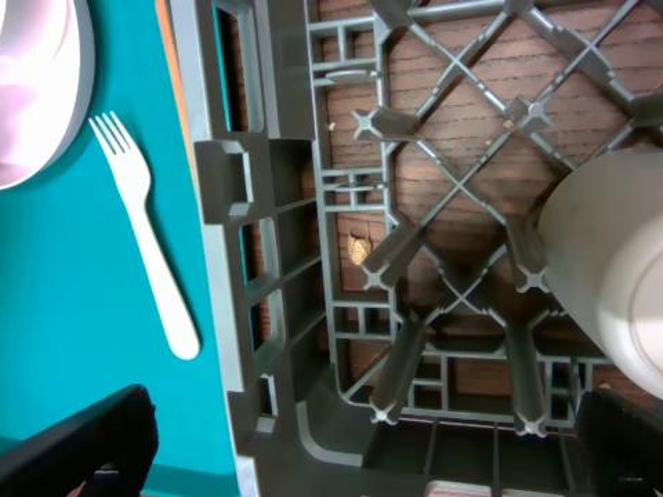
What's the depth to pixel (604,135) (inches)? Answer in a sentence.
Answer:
Seen from the camera, pixel (604,135) lies at a depth of 7.8 in.
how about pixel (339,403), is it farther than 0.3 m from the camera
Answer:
No
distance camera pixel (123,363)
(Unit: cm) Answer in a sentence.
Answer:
From where the picture was taken, pixel (123,363) is about 33.1 cm away.
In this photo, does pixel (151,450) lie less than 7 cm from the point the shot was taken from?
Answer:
No
